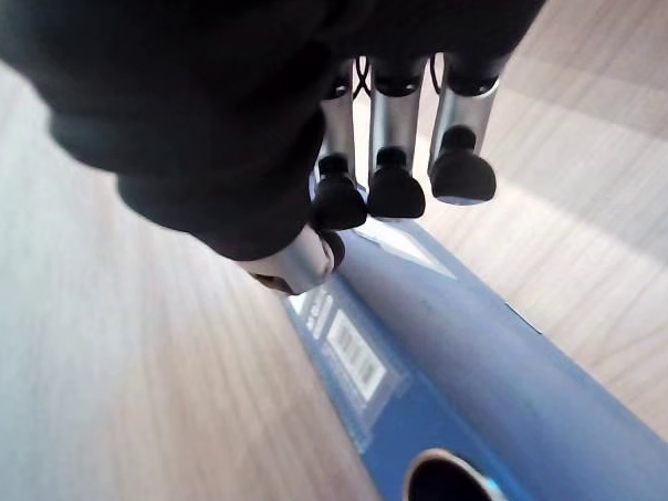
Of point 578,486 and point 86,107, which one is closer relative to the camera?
point 86,107

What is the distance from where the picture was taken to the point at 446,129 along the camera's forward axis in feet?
0.450

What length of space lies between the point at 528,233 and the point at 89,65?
0.300 meters

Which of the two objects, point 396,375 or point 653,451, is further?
point 653,451

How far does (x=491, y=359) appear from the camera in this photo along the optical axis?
0.498 feet

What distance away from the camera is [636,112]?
0.244 metres

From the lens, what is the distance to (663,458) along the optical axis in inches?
6.96

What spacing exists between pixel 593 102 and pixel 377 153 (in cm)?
20.7

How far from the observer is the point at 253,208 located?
0.071 meters

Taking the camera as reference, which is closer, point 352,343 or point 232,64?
point 232,64

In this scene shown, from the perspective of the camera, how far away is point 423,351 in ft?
0.398

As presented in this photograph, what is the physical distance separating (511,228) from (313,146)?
0.262 metres

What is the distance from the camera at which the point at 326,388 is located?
0.153 meters

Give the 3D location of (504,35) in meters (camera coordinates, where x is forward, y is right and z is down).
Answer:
(0.074, 0.034, -0.043)

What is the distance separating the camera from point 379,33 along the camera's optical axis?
6.6 centimetres

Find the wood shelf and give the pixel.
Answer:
(111, 348)

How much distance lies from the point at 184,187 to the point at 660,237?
289 mm

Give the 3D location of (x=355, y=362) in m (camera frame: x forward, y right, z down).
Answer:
(0.135, 0.008, 0.044)
